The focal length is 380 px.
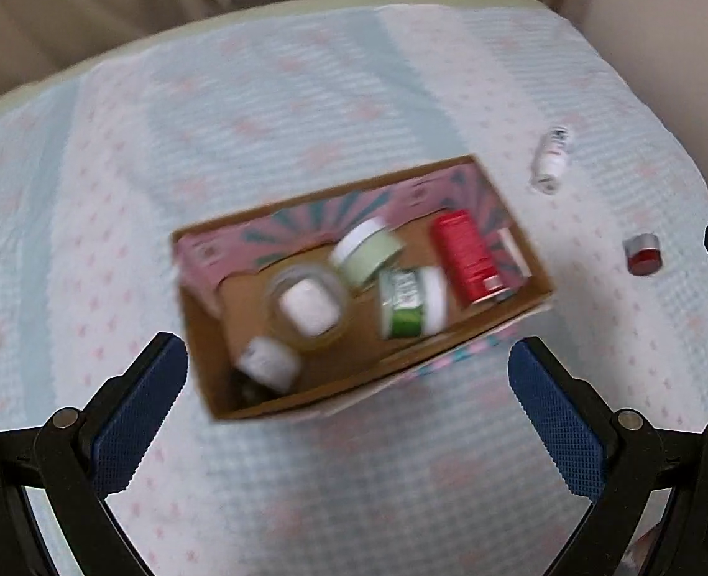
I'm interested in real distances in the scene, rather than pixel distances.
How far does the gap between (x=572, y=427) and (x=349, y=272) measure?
31.7 centimetres

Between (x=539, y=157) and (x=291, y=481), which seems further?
(x=539, y=157)

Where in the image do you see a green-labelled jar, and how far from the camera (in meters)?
[412, 303], 0.347 meters

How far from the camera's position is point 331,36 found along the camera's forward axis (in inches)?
22.99

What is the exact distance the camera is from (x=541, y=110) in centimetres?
53.3

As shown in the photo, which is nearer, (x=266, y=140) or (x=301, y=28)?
(x=266, y=140)

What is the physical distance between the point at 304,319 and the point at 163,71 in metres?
0.536

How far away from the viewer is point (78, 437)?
6.2cm

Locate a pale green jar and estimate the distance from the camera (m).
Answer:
(368, 250), 0.375 m

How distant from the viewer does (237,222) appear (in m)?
0.340

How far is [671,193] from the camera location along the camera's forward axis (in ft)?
1.566

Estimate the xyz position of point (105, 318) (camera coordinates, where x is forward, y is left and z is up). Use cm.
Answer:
(38.7, 29.4, -4.6)

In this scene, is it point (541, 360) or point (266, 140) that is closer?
point (541, 360)

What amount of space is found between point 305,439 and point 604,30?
43.61 inches

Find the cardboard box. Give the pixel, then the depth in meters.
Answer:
(362, 284), 0.380 meters

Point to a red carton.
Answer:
(465, 256)

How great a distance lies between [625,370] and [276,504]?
1.376 ft

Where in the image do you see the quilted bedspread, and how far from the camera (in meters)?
(288, 502), 0.329 meters

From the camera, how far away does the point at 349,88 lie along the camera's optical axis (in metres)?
0.530

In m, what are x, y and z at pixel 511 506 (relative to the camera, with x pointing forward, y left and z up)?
(0.325, -0.161, -0.232)

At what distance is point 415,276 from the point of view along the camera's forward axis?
35.7 cm

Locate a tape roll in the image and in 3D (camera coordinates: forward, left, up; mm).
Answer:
(309,309), at (384, 44, -22)

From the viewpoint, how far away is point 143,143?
483 millimetres
